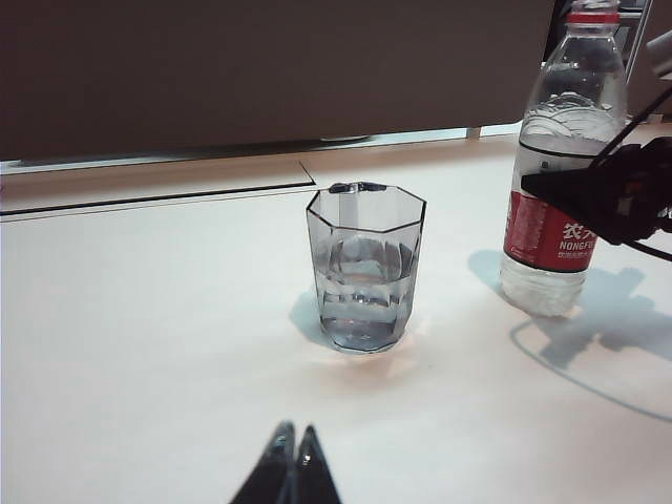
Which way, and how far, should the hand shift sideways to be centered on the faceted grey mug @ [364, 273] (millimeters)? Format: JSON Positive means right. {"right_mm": 20}
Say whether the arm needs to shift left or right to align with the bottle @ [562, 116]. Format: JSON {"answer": "right"}
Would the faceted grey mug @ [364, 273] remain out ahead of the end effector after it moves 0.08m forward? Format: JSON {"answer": true}
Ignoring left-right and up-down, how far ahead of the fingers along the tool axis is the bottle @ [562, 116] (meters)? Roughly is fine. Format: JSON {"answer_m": 0.26}
